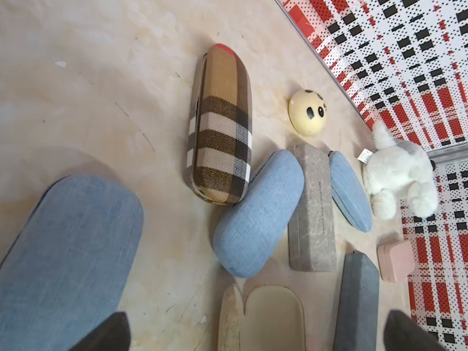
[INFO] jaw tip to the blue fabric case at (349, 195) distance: 37.3 cm
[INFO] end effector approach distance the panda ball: 32.5 cm
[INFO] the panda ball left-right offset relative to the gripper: Right: 7.7 cm
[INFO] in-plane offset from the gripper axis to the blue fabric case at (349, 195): Right: 15.5 cm / down: 13.5 cm
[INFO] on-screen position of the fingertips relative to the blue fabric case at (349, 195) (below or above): Below
